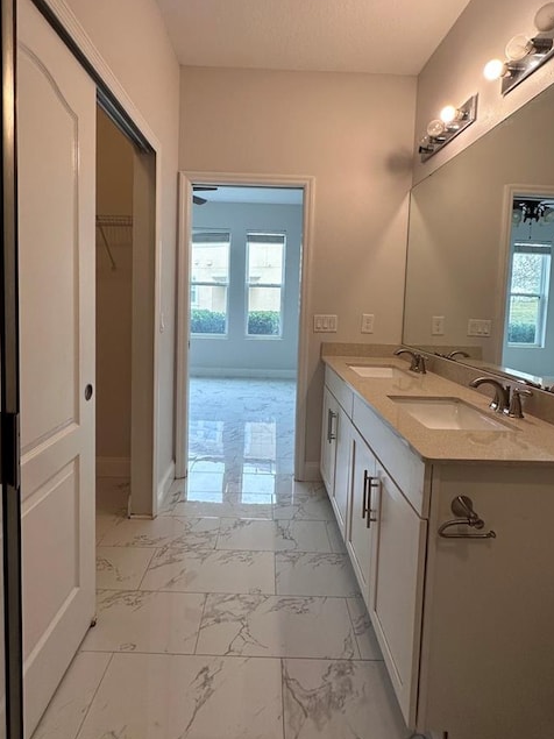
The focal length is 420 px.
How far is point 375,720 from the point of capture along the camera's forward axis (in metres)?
1.46

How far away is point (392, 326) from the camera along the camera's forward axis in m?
2.95

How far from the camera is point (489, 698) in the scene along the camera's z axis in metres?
1.26

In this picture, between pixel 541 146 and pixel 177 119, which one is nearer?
pixel 541 146

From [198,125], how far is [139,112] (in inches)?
35.5

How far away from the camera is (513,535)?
1.19 metres

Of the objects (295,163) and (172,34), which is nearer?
(172,34)

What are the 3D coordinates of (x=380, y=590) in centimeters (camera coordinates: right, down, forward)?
(36, 76, 157)

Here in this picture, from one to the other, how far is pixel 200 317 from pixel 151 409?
4612 millimetres

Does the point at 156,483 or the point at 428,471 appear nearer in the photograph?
the point at 428,471

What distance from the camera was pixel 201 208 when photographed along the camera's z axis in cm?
651

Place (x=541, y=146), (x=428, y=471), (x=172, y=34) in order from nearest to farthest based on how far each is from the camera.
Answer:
(x=428, y=471) < (x=541, y=146) < (x=172, y=34)

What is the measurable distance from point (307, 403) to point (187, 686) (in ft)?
5.81

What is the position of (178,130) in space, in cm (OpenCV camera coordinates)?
(-66, -160, 267)

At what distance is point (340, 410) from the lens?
241cm

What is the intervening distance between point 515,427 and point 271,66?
2576 millimetres

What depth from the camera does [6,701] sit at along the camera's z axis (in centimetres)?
101

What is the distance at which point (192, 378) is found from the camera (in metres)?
6.74

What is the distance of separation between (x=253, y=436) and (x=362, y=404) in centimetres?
241

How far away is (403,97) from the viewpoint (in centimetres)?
268

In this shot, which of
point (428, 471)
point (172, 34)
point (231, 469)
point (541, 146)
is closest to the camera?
point (428, 471)

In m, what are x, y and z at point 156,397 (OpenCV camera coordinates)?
(-0.70, 0.15, 2.46)

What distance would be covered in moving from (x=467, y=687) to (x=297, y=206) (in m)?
6.28
